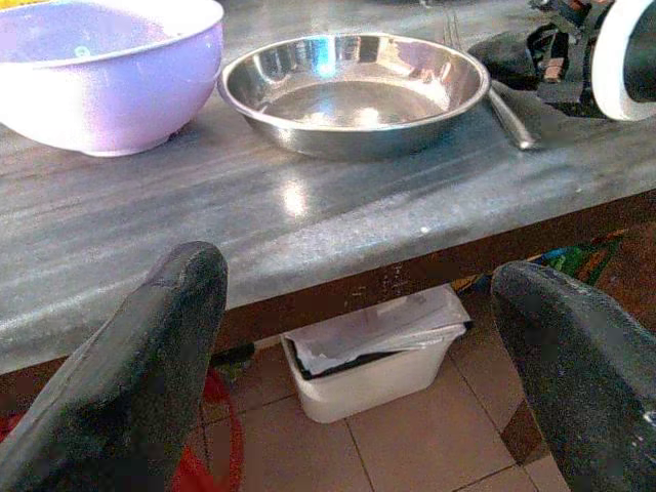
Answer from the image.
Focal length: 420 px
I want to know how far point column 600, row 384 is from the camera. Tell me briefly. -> It's 6.5 centimetres away.
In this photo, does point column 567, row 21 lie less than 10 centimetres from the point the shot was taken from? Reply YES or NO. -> NO
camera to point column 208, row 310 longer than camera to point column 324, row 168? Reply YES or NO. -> NO
